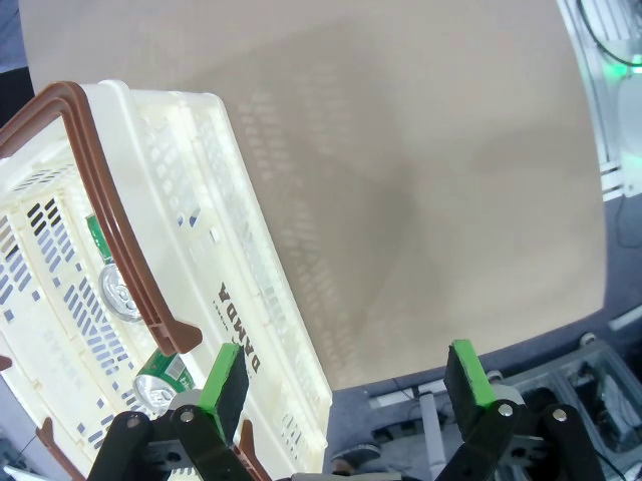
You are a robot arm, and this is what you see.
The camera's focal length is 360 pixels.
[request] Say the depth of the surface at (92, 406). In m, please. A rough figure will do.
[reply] 0.33 m.
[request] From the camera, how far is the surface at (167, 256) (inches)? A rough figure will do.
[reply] 7 in.
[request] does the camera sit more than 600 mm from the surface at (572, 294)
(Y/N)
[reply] N.
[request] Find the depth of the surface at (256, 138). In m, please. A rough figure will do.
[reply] 0.33 m.
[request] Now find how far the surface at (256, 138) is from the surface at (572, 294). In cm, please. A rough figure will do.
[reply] 39 cm.
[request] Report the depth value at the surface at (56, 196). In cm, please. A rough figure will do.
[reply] 36 cm.
